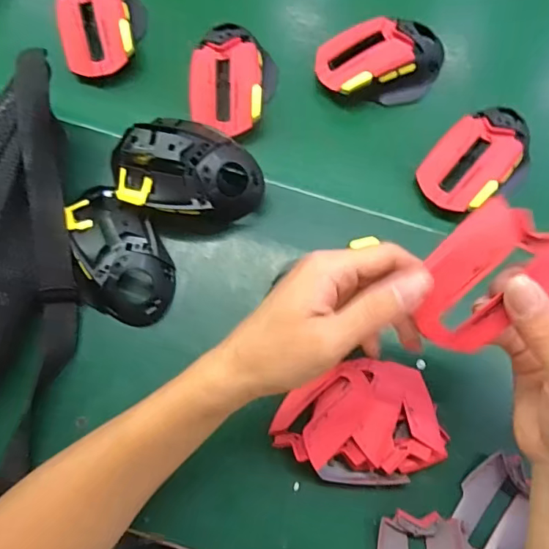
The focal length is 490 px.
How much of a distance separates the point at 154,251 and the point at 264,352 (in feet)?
0.550

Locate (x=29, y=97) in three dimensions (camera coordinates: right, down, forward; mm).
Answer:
(-177, -126, 378)

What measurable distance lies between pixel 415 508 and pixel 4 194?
0.376 meters

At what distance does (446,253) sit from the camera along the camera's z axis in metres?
0.259

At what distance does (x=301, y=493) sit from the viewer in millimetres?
354

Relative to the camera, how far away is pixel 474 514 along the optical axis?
342 mm

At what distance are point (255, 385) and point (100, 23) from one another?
362 millimetres

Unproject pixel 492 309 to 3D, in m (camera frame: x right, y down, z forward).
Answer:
(0.116, 0.019, 0.259)

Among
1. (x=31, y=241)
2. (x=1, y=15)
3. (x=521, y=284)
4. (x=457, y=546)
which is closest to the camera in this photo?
(x=521, y=284)

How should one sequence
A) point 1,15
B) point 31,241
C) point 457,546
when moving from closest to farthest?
point 457,546, point 31,241, point 1,15

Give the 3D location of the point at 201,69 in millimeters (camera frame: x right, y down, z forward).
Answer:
(-61, -171, 442)

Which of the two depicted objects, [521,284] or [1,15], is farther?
[1,15]

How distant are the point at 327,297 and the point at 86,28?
13.97 inches

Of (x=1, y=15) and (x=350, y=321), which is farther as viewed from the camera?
(x=1, y=15)

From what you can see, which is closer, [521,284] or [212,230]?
[521,284]

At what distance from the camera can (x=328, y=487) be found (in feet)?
1.166

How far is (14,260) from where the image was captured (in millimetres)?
368

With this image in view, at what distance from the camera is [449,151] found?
416 mm

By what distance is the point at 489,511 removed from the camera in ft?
1.129

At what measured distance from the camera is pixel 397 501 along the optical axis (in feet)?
1.145

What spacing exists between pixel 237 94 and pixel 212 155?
84mm

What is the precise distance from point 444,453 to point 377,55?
13.26 inches

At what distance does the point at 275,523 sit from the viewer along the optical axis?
34.9 cm
